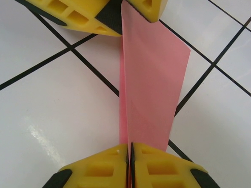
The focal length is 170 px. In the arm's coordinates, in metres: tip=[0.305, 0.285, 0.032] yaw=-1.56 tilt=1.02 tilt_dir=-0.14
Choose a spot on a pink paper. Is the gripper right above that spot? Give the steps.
Pink paper: pixel (149, 84)
Where the gripper would land: (123, 158)
Offset right in the picture ≈ 0.020 m
Offset up in the picture ≈ 0.057 m
Picture right, in the arm's axes = (cos(yaw), sin(yaw)) = (cos(-1.56), sin(-1.56)) = (0.011, -1.000)
Picture up, in the arm's axes = (-sin(yaw), cos(yaw)) = (1.000, 0.011)
Move = offset right × picture right + offset up × picture up = 0.020 × (0.011, -1.000) + 0.057 × (1.000, 0.011) = (0.057, -0.019) m
Target = tip + move = (0.305, 0.285) + (0.057, -0.019) = (0.362, 0.266) m
Distance to move = √(0.057² + (-0.019)²) = 0.060 m
Lined up (within 0.02 m)? 0.060 ≥ 0.02, so no
